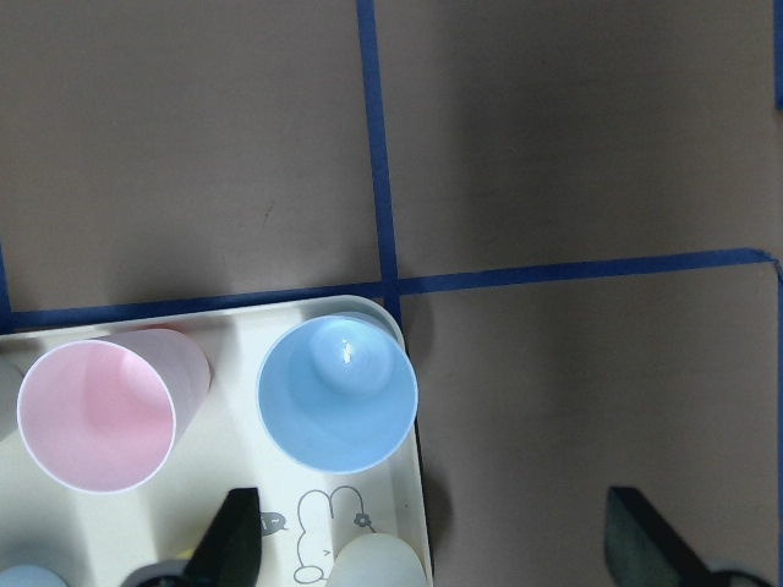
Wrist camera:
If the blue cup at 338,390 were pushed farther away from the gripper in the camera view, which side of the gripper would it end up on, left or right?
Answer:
left
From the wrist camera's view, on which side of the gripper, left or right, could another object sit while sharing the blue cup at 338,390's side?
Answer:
left
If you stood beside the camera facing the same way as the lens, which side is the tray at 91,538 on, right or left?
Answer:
left
